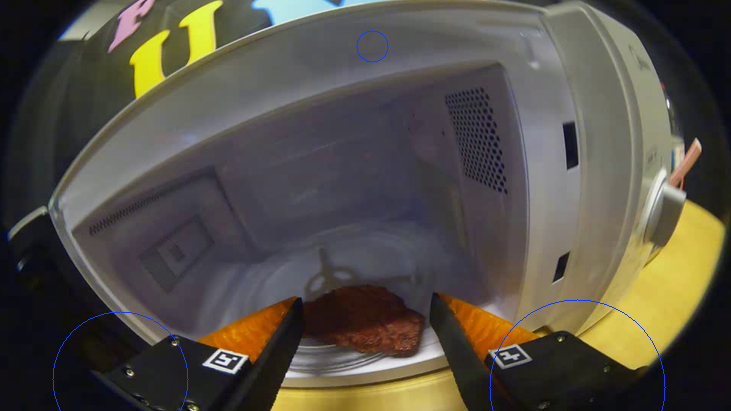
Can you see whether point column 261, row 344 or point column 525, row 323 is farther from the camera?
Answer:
point column 525, row 323
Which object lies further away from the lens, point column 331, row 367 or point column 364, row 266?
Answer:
point column 364, row 266
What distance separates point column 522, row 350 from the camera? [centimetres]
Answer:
6.2
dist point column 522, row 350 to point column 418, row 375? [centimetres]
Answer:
9.4
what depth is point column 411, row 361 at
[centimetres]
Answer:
11.7
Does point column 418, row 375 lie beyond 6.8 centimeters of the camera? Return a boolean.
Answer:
true
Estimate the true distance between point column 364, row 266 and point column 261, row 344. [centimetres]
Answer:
14.3
